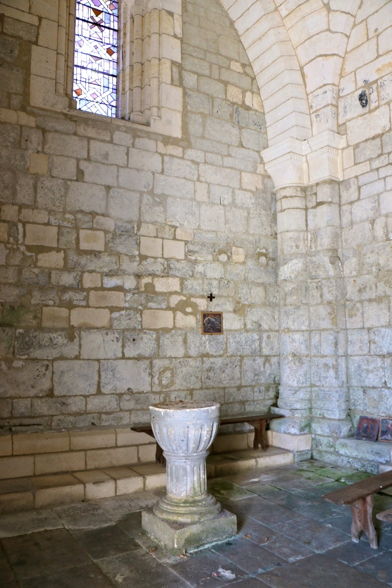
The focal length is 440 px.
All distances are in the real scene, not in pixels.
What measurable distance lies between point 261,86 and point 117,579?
569 cm

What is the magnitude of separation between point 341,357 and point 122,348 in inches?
97.7

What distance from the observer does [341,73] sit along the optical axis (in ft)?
17.5

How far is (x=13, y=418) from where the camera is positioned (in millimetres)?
3996

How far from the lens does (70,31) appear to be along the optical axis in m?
4.78

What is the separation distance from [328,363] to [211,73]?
3815 millimetres

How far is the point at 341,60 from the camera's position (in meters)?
5.27

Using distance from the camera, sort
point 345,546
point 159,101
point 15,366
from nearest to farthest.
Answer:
point 345,546
point 15,366
point 159,101

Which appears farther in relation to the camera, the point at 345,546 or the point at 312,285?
the point at 312,285

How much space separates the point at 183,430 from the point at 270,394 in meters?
2.84

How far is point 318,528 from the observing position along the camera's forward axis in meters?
3.12

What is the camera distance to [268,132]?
5.88 m

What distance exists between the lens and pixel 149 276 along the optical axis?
4.77m

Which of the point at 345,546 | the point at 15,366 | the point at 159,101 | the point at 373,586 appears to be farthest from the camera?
the point at 159,101

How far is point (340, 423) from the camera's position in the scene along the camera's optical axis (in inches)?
191

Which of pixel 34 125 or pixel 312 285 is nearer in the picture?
pixel 34 125

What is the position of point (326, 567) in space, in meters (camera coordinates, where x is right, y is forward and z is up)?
(0.76, 2.58, -1.59)

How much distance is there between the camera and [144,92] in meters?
5.19

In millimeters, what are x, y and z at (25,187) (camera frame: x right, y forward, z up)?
(-1630, 4234, 1021)

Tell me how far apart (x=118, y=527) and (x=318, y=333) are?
10.2ft

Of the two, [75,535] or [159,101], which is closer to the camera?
[75,535]

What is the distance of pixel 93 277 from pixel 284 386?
2627mm

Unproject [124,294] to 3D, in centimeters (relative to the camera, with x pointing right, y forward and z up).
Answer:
(-74, 461, 0)
